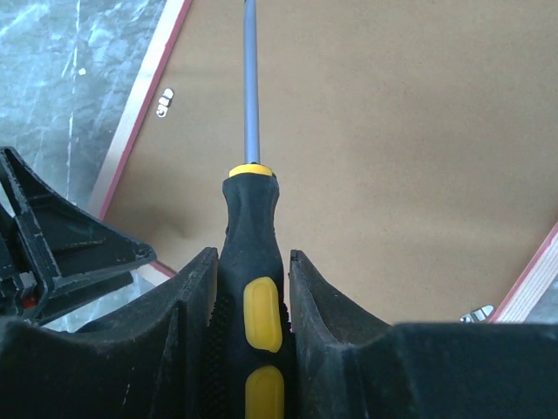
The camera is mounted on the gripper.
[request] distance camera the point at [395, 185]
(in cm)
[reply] 27.1 centimeters.
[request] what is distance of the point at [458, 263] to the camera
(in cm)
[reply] 26.7 centimeters.
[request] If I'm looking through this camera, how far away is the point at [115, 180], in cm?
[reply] 33.4 centimeters.
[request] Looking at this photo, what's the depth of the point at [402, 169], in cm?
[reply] 26.9 centimeters.
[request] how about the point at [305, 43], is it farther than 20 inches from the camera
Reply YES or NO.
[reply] NO.
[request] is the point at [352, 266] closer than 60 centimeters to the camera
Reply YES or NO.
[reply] YES.
